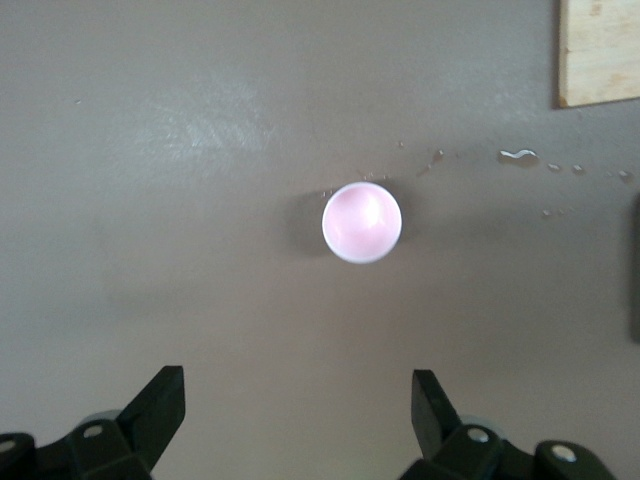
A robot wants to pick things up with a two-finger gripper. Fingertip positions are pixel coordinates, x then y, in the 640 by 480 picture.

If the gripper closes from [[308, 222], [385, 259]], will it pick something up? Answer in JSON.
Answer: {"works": true}

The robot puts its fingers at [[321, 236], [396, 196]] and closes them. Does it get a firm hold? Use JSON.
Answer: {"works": true}

